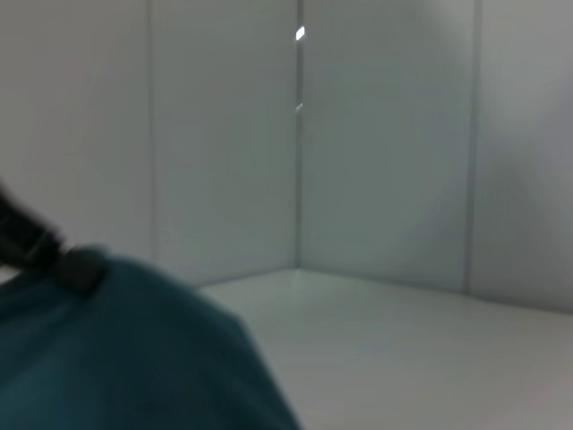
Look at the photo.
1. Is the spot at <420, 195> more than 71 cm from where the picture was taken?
Yes
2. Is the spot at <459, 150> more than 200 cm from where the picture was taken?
No
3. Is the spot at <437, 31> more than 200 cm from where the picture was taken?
No
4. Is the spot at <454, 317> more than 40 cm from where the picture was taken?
Yes
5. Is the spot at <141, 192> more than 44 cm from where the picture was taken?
Yes
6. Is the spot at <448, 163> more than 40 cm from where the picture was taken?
Yes
